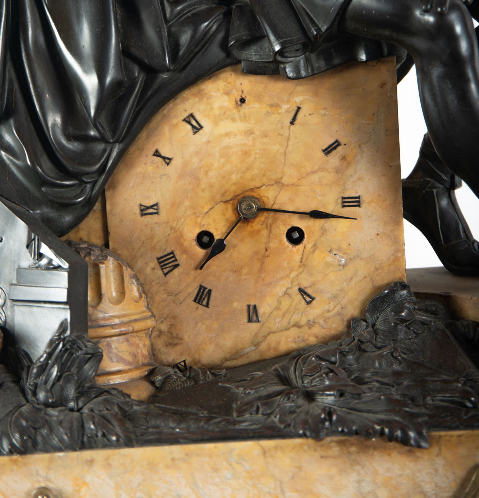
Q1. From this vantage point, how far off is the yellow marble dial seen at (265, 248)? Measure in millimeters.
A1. approx. 473 mm

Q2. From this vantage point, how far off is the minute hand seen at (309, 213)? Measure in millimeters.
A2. approx. 470 mm

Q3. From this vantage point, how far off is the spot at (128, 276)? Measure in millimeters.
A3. approx. 448 mm

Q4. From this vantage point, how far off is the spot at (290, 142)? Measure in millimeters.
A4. approx. 472 mm

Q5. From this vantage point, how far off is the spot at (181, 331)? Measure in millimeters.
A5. approx. 474 mm

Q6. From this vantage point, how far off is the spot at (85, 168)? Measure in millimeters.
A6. approx. 451 mm

